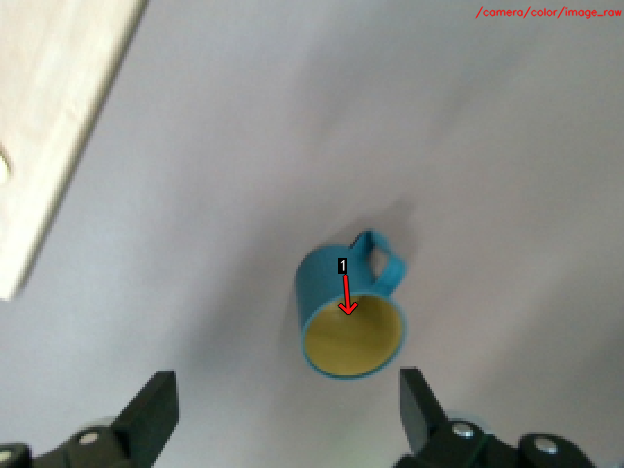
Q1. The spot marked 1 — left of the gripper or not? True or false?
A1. False.

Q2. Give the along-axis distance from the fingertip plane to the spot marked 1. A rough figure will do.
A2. 184 millimeters.

